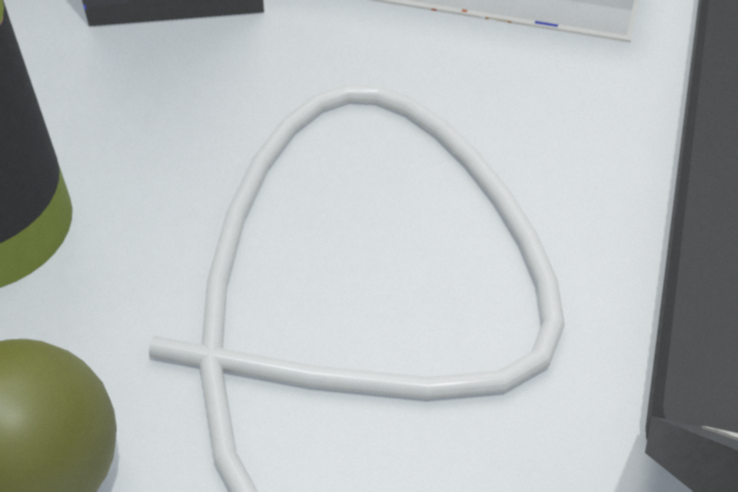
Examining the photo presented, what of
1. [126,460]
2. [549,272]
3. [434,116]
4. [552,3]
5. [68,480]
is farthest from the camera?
[552,3]

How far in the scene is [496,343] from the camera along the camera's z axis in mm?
255

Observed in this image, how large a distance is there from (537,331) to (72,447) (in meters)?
0.113

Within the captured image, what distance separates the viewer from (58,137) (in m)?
0.303

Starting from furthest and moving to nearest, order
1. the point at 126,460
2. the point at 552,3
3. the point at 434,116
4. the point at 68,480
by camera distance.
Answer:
the point at 552,3 → the point at 434,116 → the point at 126,460 → the point at 68,480

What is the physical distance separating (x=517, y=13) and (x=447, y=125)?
0.059 m

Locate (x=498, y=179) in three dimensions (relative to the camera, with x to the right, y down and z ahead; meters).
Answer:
(0.035, -0.018, 0.283)

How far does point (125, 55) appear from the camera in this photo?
12.85 inches

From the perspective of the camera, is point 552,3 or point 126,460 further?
point 552,3

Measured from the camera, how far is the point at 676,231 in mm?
263

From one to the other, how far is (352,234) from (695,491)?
0.467ft

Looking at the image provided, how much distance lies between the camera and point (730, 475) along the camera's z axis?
0.127 metres

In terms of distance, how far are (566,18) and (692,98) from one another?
53mm

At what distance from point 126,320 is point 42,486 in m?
0.065

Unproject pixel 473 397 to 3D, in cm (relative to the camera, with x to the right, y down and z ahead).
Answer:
(2.4, 3.5, 24.5)

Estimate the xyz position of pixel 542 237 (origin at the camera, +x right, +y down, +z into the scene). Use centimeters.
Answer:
(4.5, -0.2, 27.6)

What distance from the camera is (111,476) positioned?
0.767 ft

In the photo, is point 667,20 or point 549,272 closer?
point 549,272

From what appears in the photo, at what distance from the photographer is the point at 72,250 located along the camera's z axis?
0.906 ft

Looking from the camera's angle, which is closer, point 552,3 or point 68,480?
point 68,480

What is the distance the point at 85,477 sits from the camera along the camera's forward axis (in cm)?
20.9

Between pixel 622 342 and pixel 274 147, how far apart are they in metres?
0.107

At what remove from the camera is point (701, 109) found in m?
0.289
